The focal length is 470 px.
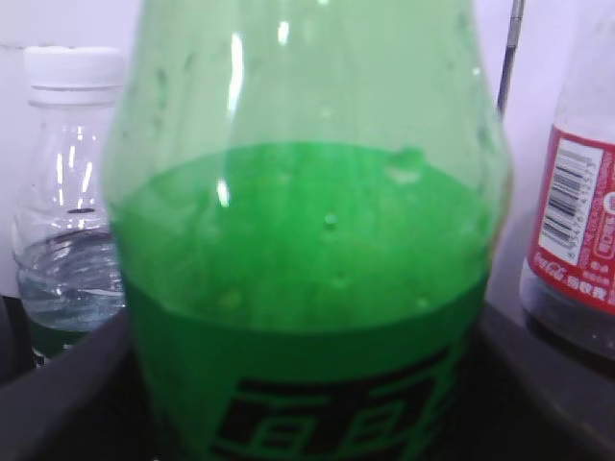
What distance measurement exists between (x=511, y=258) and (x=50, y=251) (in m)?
0.218

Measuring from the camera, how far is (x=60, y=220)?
156 millimetres

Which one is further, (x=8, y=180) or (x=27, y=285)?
(x=8, y=180)

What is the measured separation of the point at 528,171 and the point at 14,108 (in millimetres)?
282

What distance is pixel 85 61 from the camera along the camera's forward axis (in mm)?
146

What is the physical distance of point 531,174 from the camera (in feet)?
0.777

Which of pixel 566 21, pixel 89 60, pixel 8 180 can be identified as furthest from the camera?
pixel 8 180

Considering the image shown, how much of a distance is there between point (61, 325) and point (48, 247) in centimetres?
2.7

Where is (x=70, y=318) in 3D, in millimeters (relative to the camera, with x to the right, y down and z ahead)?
(-79, 35, 158)

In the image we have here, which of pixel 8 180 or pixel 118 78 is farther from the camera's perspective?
pixel 8 180

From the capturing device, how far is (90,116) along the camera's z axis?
15.3 cm

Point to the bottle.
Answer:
[307,241]

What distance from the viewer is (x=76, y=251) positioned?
0.511 ft

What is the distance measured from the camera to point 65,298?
0.156 metres

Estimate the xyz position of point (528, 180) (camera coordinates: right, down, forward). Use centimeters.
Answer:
(11.0, -1.7, 23.8)

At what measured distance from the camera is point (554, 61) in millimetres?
217

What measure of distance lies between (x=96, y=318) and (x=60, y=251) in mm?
25

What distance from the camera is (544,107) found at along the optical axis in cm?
22.5
